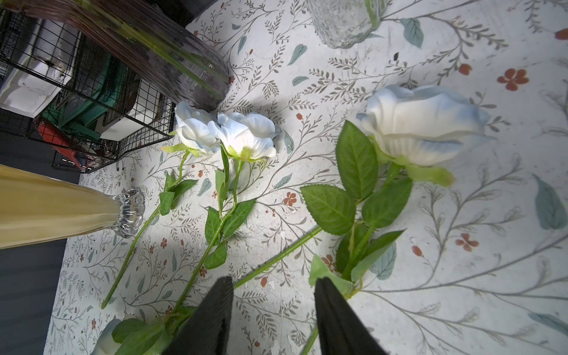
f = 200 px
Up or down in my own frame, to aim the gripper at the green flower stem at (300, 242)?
down
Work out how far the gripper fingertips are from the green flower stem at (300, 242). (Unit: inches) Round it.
5
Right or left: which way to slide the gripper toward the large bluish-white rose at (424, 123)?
right
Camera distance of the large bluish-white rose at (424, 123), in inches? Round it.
5
